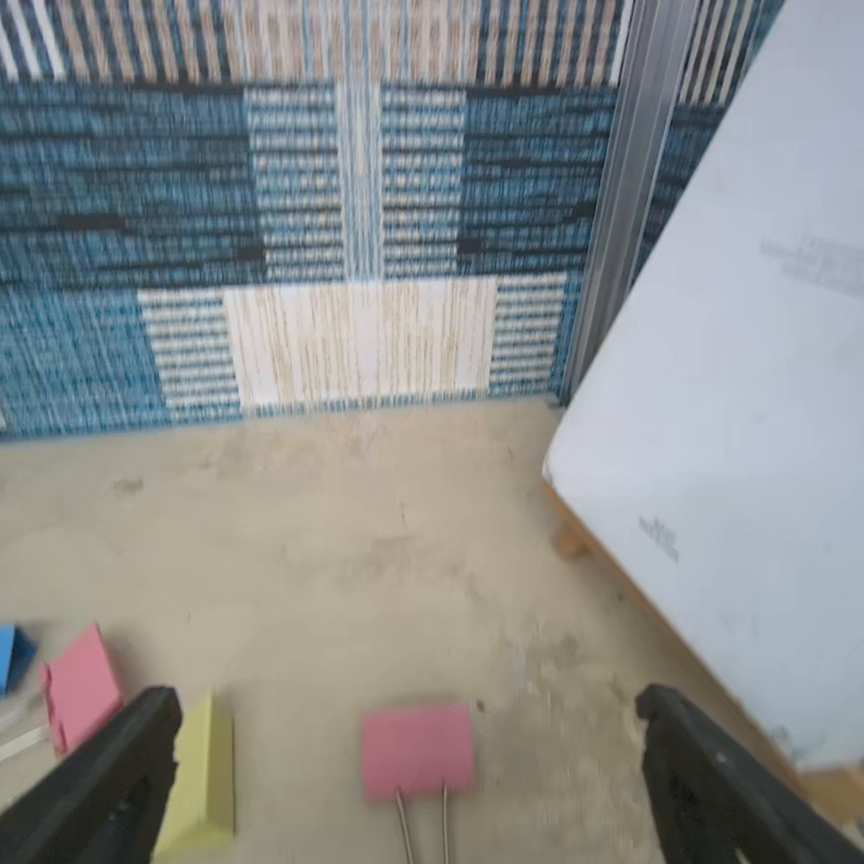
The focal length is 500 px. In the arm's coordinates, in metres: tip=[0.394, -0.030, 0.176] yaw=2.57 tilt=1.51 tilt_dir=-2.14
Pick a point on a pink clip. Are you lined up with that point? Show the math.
Pink clip: at (418, 754)
Spot straight below the gripper: below the picture
Offset right in the picture ≈ 0.003 m
Offset up in the picture ≈ 0.071 m
Picture right, in the arm's axes = (cos(yaw), sin(yaw)) = (cos(2.57), sin(2.57)) = (-0.841, 0.541)
Picture up, in the arm's axes = (-sin(yaw), cos(yaw)) = (-0.541, -0.841)
Move = offset right × picture right + offset up × picture up = 0.003 × (-0.841, 0.541) + 0.071 × (-0.541, -0.841) = (-0.041, -0.058) m
Target = tip + move = (0.394, -0.030) + (-0.041, -0.058) = (0.353, -0.088) m
Length of the move = √((-0.041)² + (-0.058)²) = 0.071 m
Lined up (within 0.02 m)? 0.071 ≥ 0.02, so no
